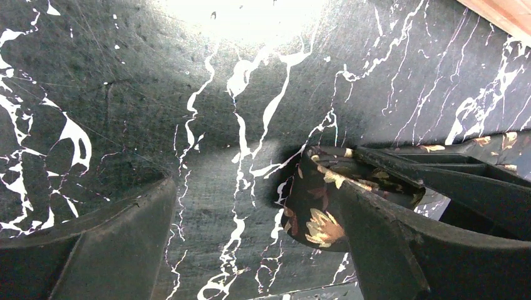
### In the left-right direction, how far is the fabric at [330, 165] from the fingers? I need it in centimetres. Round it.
5 centimetres right

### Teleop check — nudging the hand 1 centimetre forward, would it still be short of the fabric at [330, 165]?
Yes

